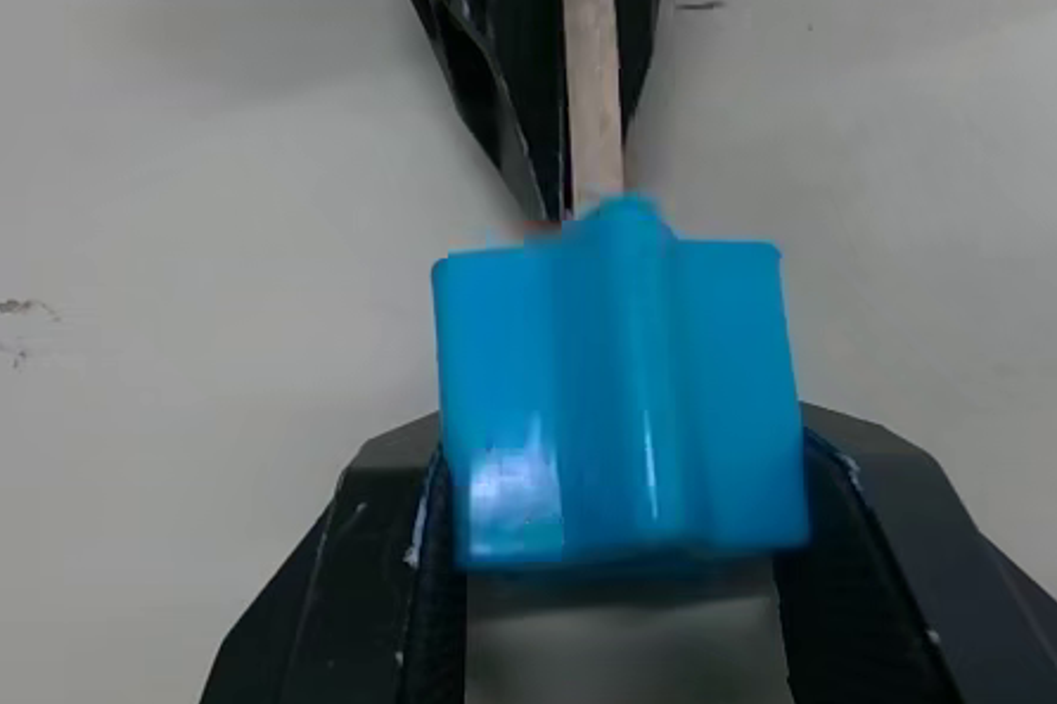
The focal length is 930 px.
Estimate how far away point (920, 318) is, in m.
0.111
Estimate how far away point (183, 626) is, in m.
0.099
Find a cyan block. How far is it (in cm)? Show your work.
Pixel: (622, 420)
Edge pixels: (602, 206), (633, 561)
Apparent size = √((633 − 602)² + (561 − 206)²) = 356 px
Real size ≈ 2.9 cm
Distance = focal length × real size / apparent size = 930 × 2.9 / 356 = 7.6 cm
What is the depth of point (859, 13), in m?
0.131
